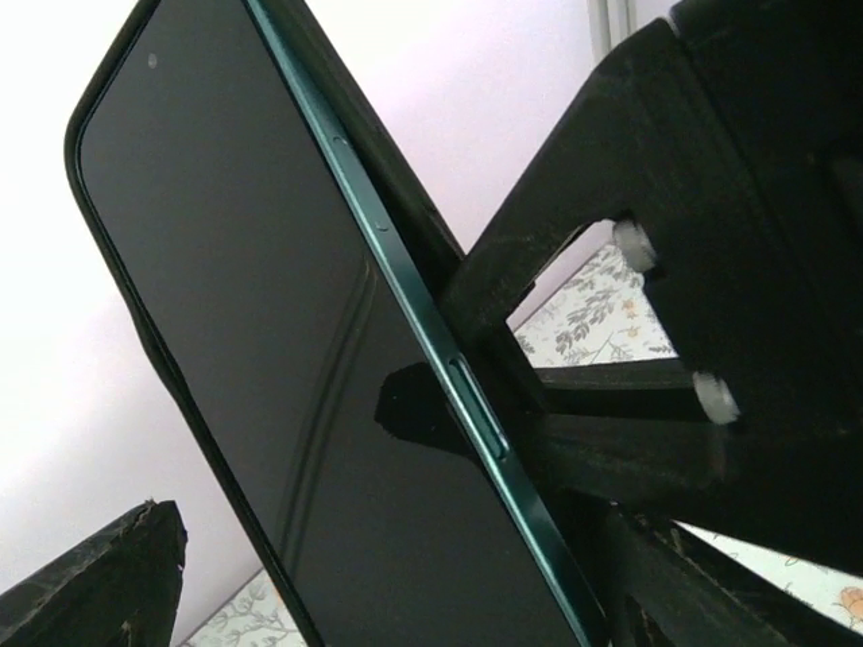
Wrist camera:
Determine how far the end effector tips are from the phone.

Estimated at 4.5 cm.

